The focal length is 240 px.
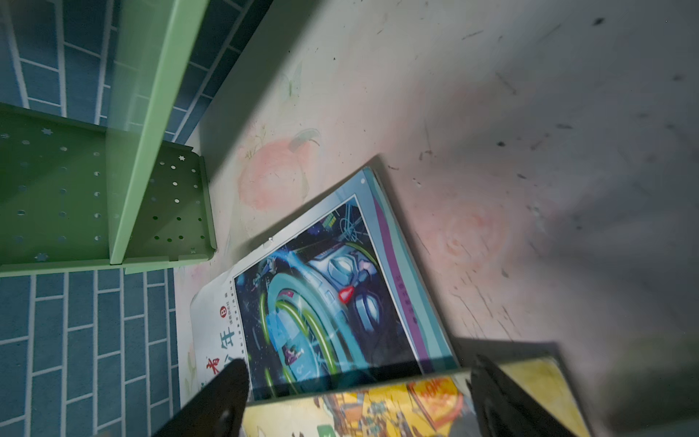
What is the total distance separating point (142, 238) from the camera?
34.4 cm

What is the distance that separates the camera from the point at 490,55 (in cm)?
14.1

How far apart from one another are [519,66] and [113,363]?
0.80 metres

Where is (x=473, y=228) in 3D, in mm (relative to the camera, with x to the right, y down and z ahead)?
(72, 1, 146)

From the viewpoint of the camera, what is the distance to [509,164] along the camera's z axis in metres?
0.13

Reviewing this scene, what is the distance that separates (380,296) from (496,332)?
0.225 ft

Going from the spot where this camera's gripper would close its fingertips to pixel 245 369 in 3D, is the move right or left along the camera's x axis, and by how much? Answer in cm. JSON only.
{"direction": "left", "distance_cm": 4.2}

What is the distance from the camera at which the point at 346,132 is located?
215 millimetres

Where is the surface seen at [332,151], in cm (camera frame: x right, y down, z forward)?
(-1.9, -6.4, 22.7)

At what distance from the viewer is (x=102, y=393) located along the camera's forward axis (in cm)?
50.1

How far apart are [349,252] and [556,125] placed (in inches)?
5.37

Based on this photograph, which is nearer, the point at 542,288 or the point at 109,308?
the point at 542,288

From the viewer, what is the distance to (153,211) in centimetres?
36.8

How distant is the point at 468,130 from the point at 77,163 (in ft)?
1.55

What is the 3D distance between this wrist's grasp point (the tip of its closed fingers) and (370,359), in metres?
0.08

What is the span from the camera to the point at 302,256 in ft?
0.68

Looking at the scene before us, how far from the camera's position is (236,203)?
1.175ft

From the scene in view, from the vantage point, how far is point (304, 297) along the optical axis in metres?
0.20

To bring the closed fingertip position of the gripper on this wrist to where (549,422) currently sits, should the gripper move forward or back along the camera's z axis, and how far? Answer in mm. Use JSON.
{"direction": "back", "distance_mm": 32}

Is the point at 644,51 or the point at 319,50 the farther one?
the point at 319,50

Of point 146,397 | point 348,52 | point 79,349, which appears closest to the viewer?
point 348,52

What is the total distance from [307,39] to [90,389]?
72.3 cm

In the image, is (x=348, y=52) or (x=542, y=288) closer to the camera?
(x=542, y=288)

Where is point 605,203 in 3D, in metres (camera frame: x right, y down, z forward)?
(0.113, -0.010, 0.110)

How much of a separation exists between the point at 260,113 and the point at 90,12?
0.22m

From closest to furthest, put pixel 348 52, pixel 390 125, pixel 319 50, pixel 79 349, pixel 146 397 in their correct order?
pixel 390 125
pixel 348 52
pixel 319 50
pixel 79 349
pixel 146 397

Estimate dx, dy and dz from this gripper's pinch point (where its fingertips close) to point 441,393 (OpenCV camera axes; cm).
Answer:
(4.7, 3.4, 3.8)
